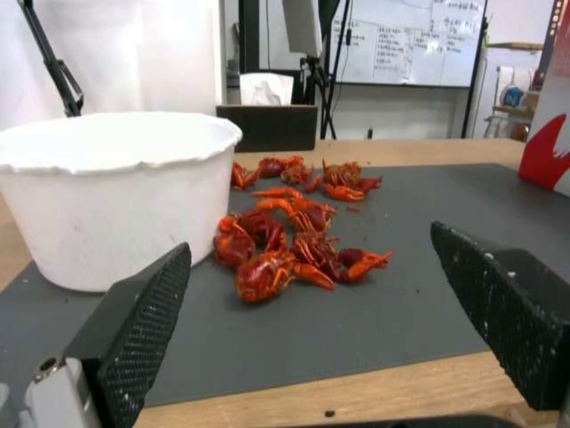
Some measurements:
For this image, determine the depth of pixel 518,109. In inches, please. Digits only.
55.6
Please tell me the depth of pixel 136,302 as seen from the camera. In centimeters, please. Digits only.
8.4
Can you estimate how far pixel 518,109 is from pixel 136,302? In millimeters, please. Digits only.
1846
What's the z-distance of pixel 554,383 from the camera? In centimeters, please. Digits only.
6.8
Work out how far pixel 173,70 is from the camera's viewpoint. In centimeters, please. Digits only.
65.0
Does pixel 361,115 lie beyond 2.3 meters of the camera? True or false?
True.
